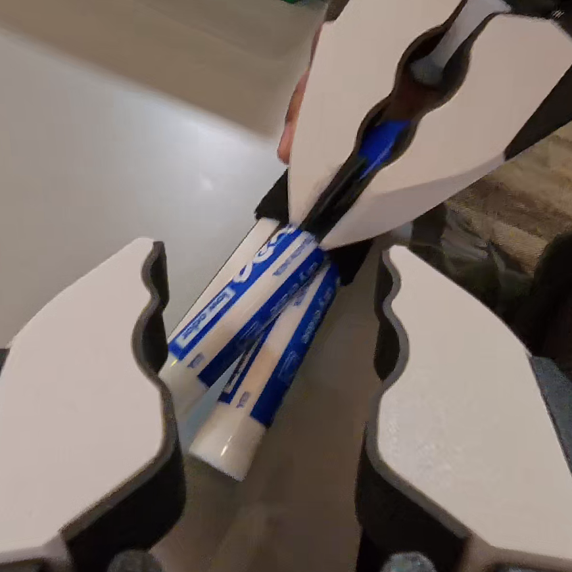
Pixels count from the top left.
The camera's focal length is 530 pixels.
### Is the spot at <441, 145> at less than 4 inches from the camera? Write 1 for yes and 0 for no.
0

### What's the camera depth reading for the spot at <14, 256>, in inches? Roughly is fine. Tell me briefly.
8 inches from the camera.

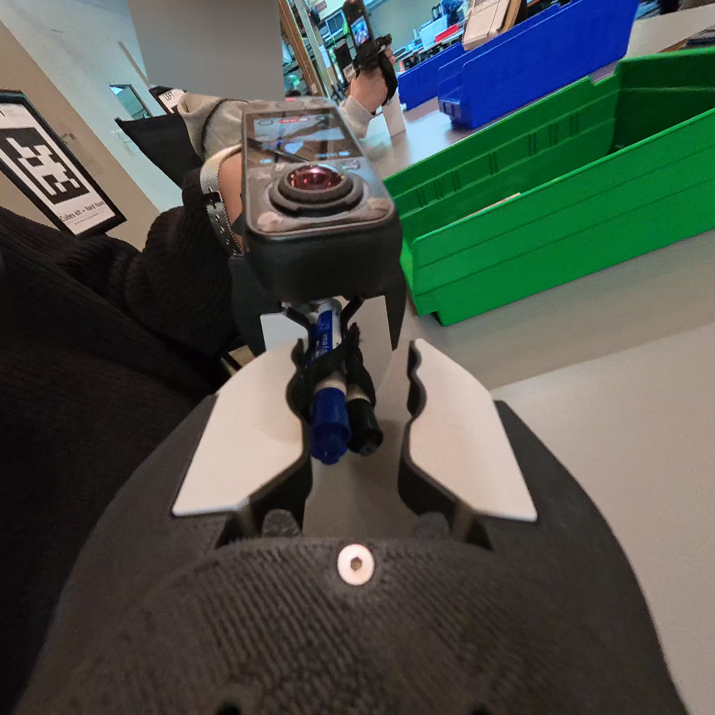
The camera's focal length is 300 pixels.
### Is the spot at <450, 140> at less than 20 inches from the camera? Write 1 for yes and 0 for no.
0

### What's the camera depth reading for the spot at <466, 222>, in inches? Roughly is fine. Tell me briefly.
9 inches from the camera.

